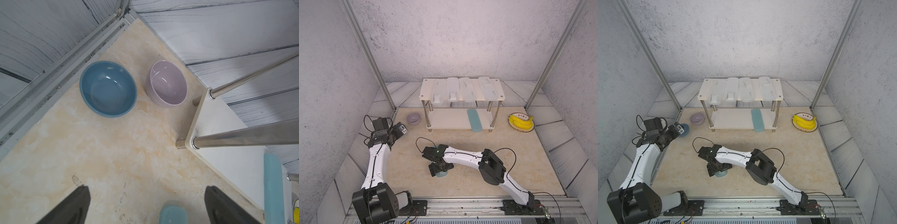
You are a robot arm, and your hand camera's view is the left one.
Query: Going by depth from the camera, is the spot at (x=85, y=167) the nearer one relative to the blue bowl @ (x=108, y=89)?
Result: yes
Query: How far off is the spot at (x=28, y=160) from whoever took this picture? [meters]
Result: approximately 0.199 m
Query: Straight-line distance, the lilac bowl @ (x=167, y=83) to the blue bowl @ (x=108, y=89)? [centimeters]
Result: approximately 16.3 cm
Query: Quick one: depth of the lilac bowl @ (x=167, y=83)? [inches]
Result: approximately 14.2 in
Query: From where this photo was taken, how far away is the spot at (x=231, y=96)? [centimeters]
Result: approximately 49.5 cm
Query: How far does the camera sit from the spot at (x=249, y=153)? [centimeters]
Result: approximately 40.3 cm
